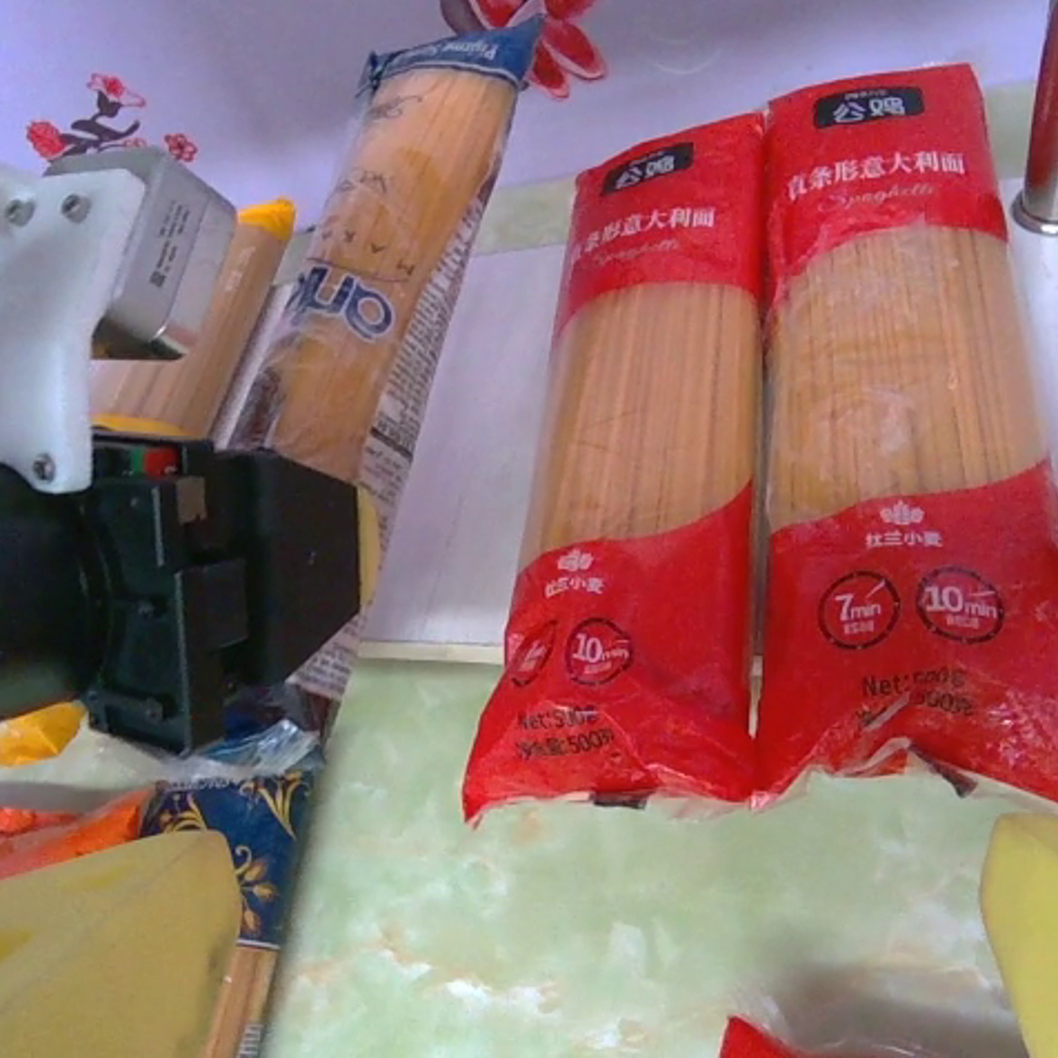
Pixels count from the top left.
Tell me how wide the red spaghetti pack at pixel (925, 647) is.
roughly 7.6 cm
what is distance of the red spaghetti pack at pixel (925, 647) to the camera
The depth is 20.5 cm.
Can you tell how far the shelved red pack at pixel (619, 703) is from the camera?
I'd say 22.5 cm.
